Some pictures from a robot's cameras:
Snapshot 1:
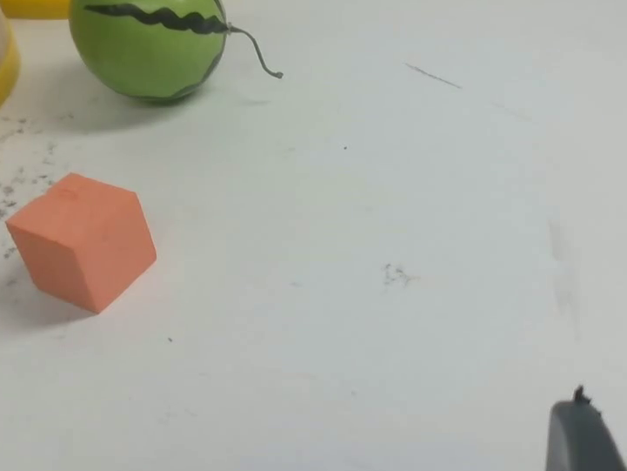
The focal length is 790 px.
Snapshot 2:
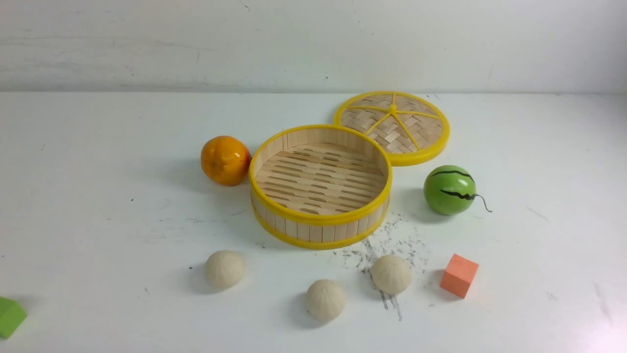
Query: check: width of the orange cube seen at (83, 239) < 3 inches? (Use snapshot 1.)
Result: yes
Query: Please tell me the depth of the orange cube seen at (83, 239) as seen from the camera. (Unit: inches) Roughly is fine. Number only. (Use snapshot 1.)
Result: 11
